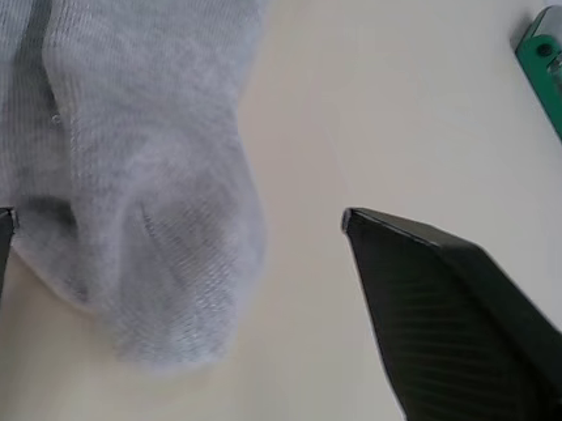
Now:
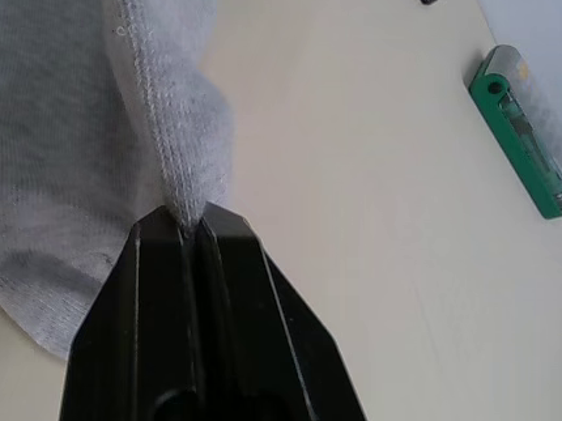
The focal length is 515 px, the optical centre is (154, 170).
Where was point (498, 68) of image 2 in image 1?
[549, 30]
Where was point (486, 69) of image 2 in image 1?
[536, 31]
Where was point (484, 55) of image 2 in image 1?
[533, 16]
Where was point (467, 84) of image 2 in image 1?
[513, 46]
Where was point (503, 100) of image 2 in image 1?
[553, 63]
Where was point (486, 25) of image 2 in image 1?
out of view
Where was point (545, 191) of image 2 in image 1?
out of view
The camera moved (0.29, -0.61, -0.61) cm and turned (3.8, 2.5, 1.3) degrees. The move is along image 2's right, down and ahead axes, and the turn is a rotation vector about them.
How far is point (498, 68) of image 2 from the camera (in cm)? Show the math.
In image 1: (549, 30)
Lens distortion: too large to triangulate
Depth ≈ 44.9 cm
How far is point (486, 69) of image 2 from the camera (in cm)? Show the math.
In image 1: (536, 31)
Lens distortion: too large to triangulate
Depth ≈ 45.0 cm
